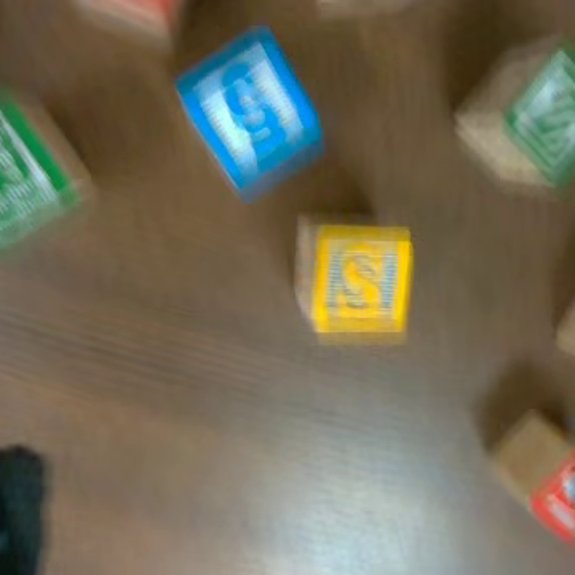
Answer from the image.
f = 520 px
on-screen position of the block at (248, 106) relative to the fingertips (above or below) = above
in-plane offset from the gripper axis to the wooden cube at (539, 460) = right by 0.098 m and down by 0.080 m
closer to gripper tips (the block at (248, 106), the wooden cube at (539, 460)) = block
